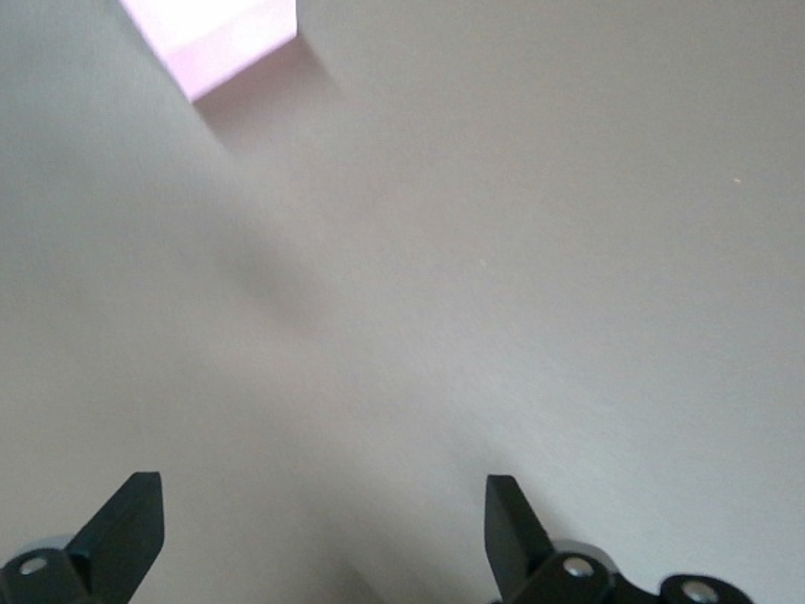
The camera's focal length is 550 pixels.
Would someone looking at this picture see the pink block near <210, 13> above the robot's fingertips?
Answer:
yes
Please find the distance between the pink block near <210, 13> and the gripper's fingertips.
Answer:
18.6 centimeters
